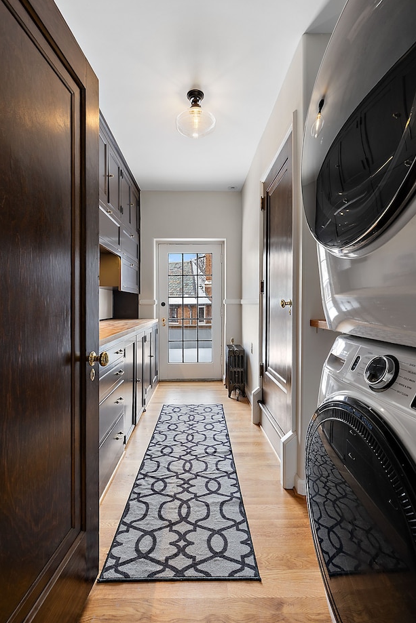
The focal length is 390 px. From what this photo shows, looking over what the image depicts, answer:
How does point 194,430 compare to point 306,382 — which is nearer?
point 306,382

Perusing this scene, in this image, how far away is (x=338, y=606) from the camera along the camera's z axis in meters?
0.78

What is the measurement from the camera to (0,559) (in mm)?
777

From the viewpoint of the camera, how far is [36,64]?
3.03 feet

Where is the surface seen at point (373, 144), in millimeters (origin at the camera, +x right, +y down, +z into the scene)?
(268, -270, 624)

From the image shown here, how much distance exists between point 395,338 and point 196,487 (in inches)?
70.5

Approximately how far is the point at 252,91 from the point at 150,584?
270 centimetres

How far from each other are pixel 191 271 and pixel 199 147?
186 centimetres

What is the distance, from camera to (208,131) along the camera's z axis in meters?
2.63

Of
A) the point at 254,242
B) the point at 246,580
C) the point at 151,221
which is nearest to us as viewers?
the point at 246,580

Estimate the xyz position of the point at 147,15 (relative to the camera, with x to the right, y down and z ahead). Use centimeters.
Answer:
(-29, -142, 184)

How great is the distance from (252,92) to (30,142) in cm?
205

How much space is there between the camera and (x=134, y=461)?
244cm

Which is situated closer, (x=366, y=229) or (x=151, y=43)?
(x=366, y=229)

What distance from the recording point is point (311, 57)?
1.95 meters

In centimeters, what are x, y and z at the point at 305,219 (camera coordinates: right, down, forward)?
(49, -47, 196)

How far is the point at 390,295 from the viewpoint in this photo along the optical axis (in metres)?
0.60

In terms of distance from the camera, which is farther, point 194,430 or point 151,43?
point 194,430

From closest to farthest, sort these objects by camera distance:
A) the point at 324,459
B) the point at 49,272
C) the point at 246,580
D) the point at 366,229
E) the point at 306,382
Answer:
the point at 366,229
the point at 324,459
the point at 49,272
the point at 246,580
the point at 306,382

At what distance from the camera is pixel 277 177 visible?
2.68 m

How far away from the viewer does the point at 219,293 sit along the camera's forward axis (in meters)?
5.05

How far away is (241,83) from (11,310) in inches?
87.9

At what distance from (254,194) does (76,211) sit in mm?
2734
